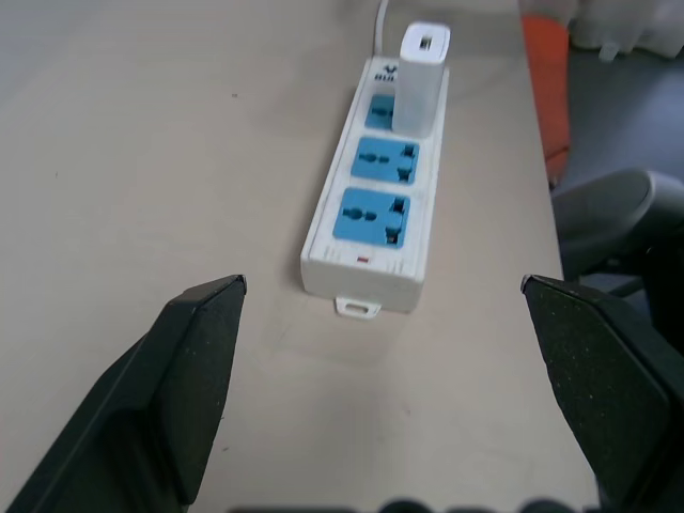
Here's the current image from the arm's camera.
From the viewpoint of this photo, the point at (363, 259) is 19.0 cm away.
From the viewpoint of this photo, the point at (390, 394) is 18.9 cm away.
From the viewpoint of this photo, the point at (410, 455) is 17.4 cm away.
